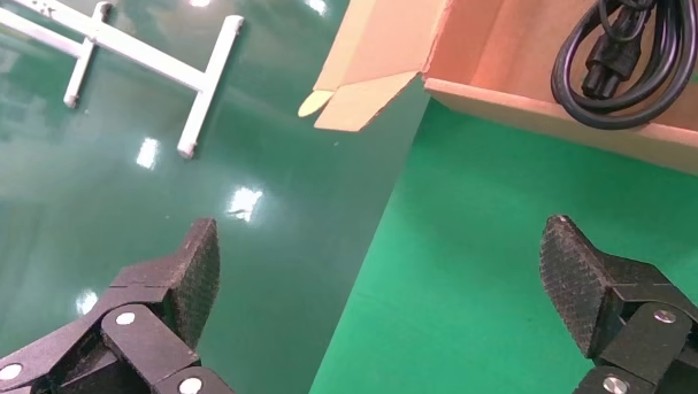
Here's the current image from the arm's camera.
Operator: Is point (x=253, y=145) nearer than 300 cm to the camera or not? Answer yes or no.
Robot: yes
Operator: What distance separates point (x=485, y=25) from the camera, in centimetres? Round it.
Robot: Maybe 32 cm.
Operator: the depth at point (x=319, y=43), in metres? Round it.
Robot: Looks like 1.55 m.
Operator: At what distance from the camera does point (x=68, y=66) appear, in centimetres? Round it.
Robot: Around 221 cm.
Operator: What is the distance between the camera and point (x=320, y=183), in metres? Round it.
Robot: Maybe 1.41 m.
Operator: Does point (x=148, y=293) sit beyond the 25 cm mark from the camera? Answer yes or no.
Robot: no
